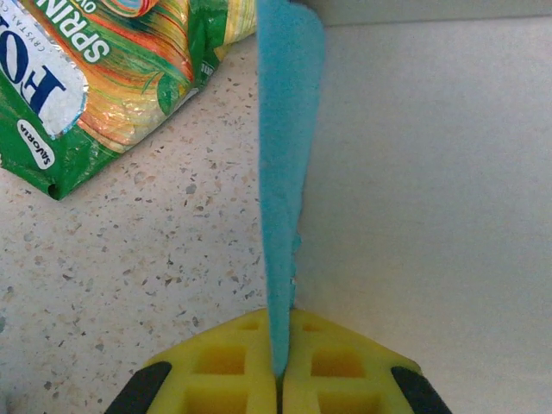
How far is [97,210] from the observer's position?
0.458 ft

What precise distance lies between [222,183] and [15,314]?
3.64 inches

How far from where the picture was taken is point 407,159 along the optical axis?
15.1cm

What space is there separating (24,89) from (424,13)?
19.6 cm

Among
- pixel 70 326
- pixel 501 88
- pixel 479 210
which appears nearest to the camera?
pixel 70 326

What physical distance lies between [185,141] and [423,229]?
0.363ft

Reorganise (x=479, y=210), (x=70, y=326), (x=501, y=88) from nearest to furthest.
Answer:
(x=70, y=326), (x=479, y=210), (x=501, y=88)

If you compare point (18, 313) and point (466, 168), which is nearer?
point (18, 313)

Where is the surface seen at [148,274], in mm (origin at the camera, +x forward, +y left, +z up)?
(131, 50, -27)

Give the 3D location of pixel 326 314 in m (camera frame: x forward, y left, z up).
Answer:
(0.128, -0.019, -0.041)

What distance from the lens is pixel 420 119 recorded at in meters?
0.16

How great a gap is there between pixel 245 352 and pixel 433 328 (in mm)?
90

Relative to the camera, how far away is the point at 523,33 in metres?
0.17

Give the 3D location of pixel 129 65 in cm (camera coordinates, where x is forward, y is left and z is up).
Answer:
(13.6, 6.0, 5.8)

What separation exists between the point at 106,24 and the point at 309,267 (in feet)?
0.42

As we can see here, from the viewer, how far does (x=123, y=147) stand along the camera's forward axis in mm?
139

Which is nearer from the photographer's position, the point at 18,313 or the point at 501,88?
the point at 18,313

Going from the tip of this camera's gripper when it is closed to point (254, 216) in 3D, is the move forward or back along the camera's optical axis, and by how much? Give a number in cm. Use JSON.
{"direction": "forward", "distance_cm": 4.8}

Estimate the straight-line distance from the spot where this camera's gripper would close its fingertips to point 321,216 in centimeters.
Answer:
6.0

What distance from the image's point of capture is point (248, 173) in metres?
0.15

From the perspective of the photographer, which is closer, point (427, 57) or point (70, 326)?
point (70, 326)

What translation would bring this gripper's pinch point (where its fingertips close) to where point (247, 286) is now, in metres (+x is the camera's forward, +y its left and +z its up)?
(0.037, 0.012, 0.003)

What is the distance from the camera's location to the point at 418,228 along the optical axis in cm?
14.1

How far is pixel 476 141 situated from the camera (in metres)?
0.15

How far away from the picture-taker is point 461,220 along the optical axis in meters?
0.14

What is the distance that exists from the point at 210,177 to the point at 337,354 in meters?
0.10

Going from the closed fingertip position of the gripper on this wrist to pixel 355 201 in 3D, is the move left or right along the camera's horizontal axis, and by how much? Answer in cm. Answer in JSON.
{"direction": "right", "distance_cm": 3.3}
